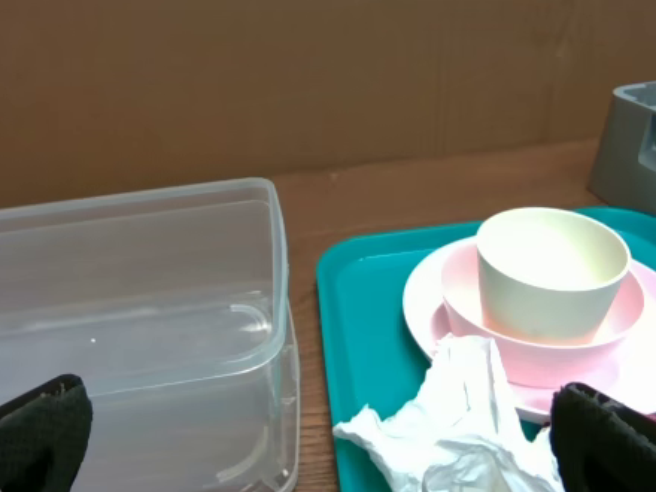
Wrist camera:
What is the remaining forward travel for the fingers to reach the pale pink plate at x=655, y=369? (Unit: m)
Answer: Approximately 0.147 metres.
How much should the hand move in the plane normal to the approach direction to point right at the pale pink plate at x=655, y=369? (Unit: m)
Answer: In the gripper frame, pointing the fingers straight at the pale pink plate at x=655, y=369 calls for a shift of 0.196 metres to the right and 0.125 metres down.
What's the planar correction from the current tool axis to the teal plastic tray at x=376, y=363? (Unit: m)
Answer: The in-plane displacement from the gripper axis to the teal plastic tray at x=376, y=363 amounts to 0.036 metres to the right and 0.150 metres down.
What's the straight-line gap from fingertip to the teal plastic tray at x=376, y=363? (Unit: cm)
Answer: 23.8 centimetres away.
